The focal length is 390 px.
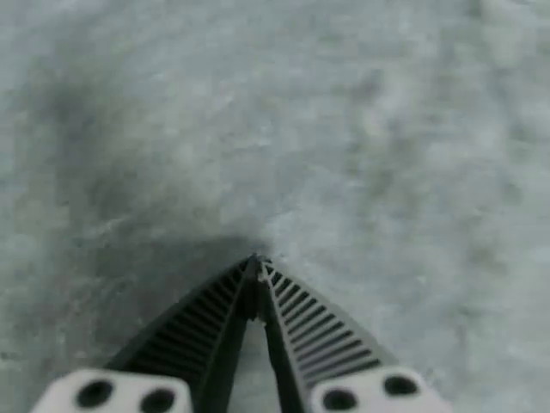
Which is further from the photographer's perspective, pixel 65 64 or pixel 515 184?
pixel 65 64

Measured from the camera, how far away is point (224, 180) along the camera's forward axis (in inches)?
5.43

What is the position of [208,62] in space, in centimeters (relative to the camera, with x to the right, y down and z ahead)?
(-2.4, -5.3, 14.3)

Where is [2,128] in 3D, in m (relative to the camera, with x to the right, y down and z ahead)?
(-0.110, -0.031, 0.156)

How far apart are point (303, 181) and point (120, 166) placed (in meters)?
0.07

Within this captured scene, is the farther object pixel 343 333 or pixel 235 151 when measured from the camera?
pixel 235 151

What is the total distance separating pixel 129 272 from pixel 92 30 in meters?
0.10

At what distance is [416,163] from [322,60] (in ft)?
0.16

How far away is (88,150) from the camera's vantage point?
14.8 centimetres

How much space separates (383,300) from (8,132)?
0.16 meters

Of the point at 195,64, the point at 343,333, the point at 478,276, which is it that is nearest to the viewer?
the point at 343,333

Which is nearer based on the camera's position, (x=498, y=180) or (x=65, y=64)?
(x=498, y=180)

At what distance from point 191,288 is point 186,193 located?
0.112 feet

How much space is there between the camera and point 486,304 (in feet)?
0.39

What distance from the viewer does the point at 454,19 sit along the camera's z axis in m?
0.13

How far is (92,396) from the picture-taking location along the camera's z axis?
0.239 feet

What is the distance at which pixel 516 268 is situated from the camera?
0.392ft

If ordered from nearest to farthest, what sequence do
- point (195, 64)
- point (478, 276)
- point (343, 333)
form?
point (343, 333)
point (478, 276)
point (195, 64)

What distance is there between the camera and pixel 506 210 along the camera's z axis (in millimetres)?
122

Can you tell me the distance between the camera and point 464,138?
0.412ft

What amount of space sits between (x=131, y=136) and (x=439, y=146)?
109 mm

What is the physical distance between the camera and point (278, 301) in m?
0.11

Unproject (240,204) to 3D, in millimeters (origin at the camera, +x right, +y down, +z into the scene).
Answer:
(-12, -1, 136)
